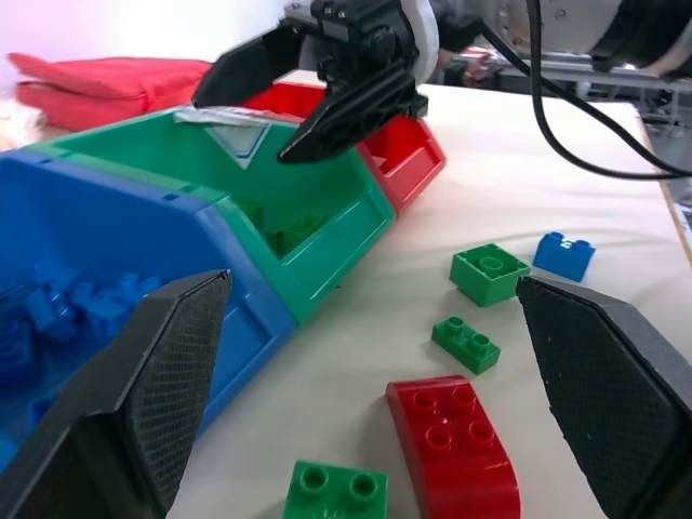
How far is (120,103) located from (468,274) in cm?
46.7

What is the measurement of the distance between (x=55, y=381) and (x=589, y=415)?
0.204 metres

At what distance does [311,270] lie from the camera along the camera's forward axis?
20.0 cm

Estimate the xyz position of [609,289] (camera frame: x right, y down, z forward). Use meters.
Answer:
(0.162, 0.017, 0.258)

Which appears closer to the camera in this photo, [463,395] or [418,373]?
[463,395]

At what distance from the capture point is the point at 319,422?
17.6 cm

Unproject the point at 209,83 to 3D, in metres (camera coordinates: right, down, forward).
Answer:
(-0.077, -0.101, 0.242)

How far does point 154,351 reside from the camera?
6.4 cm

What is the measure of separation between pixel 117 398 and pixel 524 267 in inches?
8.95

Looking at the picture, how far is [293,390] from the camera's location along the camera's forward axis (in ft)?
0.619

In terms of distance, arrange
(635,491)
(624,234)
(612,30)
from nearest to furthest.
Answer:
1. (635,491)
2. (612,30)
3. (624,234)

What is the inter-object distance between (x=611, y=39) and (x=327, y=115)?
175 millimetres

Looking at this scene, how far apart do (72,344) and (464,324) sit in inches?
7.42

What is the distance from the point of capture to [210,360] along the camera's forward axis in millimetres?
88

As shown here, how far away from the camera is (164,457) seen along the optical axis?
0.066m

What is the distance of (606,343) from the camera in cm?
7.0

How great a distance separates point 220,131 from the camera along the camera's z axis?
28.4 cm

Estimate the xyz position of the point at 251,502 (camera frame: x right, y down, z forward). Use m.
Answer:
(-0.033, 0.085, 0.148)

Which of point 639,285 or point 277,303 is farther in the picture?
point 639,285

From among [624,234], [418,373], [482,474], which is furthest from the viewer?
[624,234]

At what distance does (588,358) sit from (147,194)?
164 millimetres

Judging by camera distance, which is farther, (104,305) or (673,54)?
(673,54)

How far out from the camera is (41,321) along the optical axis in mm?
195
